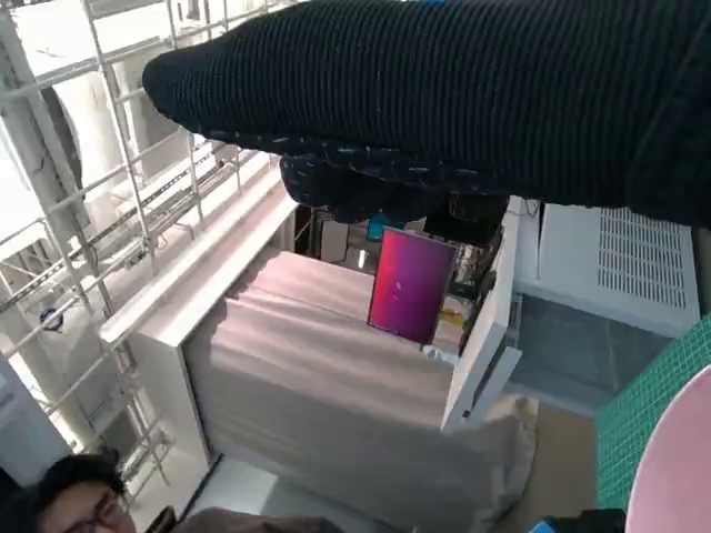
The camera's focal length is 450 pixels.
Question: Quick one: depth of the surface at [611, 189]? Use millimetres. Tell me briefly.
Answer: Relative to the camera, the surface at [611, 189] sits at a depth of 63 mm.

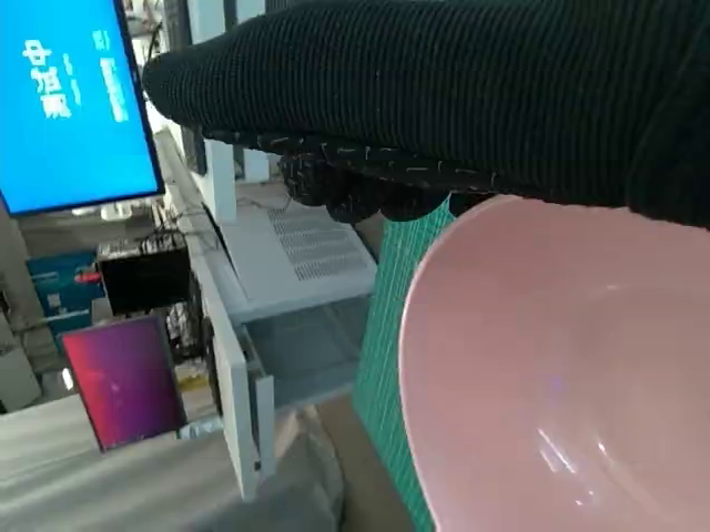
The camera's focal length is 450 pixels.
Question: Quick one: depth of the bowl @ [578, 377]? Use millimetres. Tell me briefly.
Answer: Relative to the camera, the bowl @ [578, 377] sits at a depth of 175 mm.

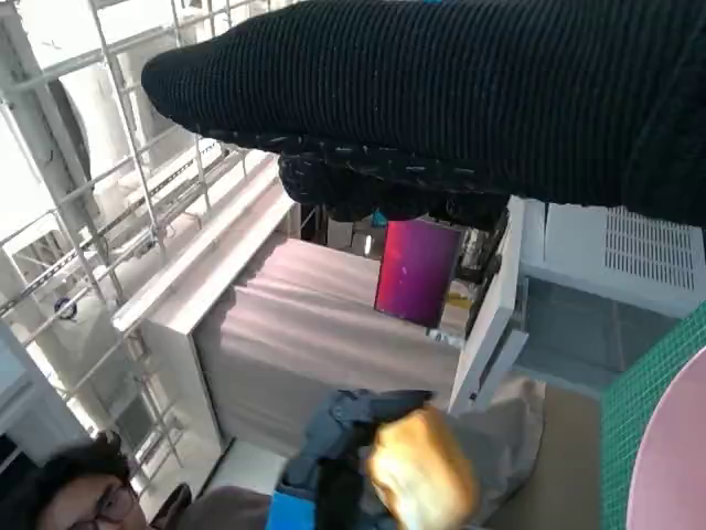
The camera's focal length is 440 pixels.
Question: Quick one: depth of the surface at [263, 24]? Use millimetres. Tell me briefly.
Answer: Relative to the camera, the surface at [263, 24] sits at a depth of 71 mm.

